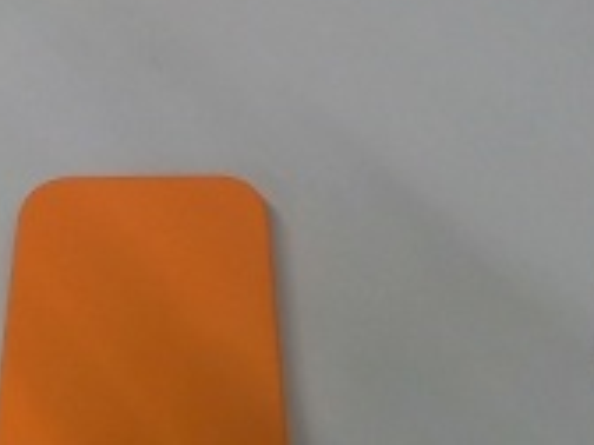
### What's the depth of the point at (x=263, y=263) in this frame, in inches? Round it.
The point at (x=263, y=263) sits about 9 inches away.

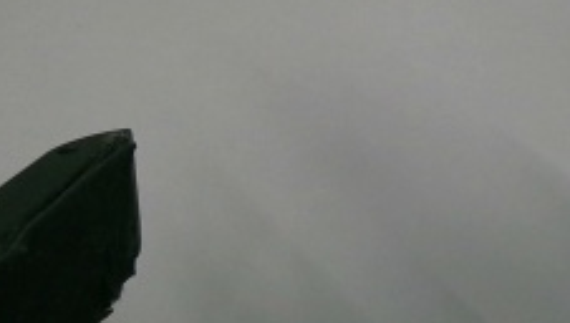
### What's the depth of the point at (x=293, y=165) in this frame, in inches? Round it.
The point at (x=293, y=165) sits about 6 inches away.

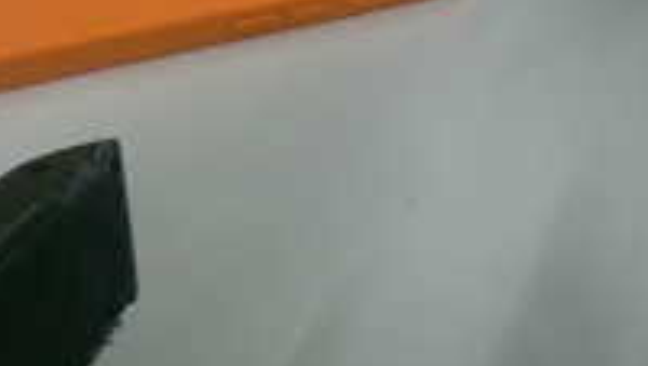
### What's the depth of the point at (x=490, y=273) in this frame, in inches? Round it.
The point at (x=490, y=273) sits about 6 inches away.

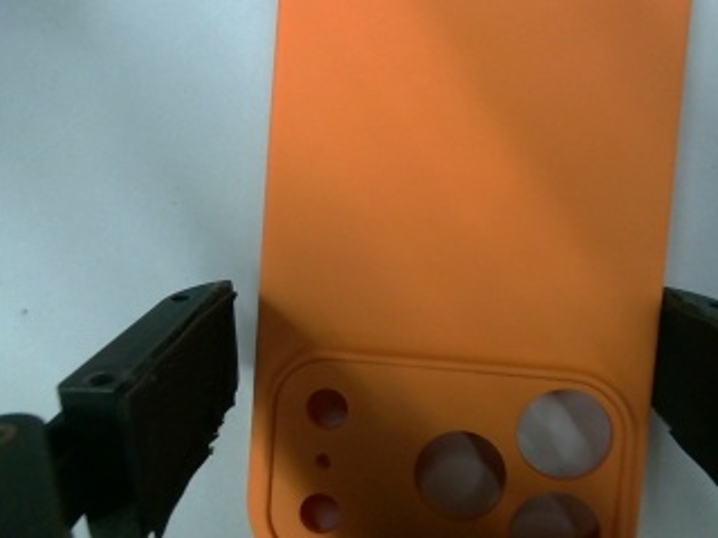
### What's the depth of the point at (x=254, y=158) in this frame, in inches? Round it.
The point at (x=254, y=158) sits about 4 inches away.

